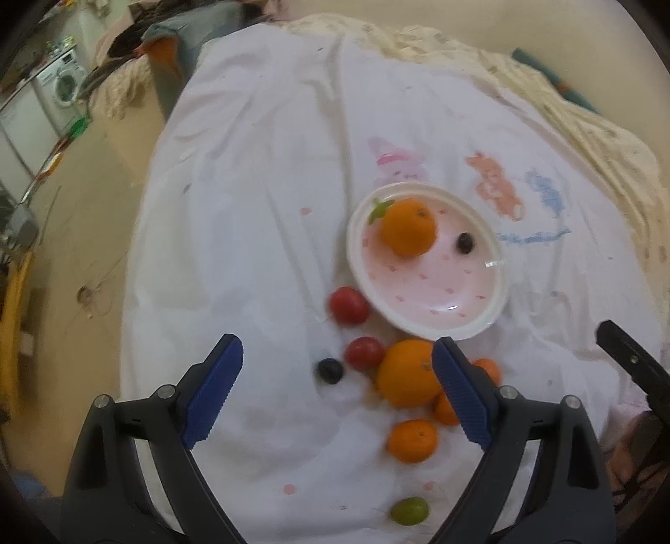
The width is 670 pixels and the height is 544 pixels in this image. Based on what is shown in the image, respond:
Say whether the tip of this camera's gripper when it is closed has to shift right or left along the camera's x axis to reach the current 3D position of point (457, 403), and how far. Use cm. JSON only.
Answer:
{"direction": "right", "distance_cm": 4.5}

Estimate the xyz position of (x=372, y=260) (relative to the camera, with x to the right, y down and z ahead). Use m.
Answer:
(0.039, -0.009, 0.273)

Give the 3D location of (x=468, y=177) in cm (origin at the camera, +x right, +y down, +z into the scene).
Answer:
(20.8, -14.4, 35.0)

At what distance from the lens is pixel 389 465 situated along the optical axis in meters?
0.17

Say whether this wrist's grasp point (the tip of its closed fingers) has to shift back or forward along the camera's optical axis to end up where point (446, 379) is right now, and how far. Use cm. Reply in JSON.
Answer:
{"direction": "back", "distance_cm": 3.8}

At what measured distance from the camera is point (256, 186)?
0.909ft

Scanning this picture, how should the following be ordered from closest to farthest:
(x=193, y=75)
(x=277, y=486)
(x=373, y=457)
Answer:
1. (x=277, y=486)
2. (x=373, y=457)
3. (x=193, y=75)

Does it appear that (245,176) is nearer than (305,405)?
No

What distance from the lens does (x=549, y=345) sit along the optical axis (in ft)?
0.81

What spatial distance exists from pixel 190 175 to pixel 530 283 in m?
0.46

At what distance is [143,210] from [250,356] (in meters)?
0.24

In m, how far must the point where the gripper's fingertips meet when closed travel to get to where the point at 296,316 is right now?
0.10

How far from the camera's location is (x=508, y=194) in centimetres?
35.3

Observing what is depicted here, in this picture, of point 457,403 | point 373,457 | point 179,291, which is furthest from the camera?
point 179,291

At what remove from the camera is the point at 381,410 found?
205mm

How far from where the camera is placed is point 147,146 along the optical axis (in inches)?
22.91

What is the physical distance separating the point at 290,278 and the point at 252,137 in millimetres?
221

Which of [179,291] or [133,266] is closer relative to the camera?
[179,291]

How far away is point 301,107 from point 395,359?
1.286 ft

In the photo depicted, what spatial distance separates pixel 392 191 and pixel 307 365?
0.22 metres

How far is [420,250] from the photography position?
25.9 cm

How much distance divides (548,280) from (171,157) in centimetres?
56.7

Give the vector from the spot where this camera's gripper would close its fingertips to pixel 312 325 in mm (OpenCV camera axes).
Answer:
(-21, 16, 97)

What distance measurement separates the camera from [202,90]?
0.29m

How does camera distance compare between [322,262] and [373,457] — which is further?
[322,262]

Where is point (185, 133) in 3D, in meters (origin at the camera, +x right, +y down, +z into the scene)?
(-0.218, -0.195, 0.288)

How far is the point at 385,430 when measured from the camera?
19.5cm
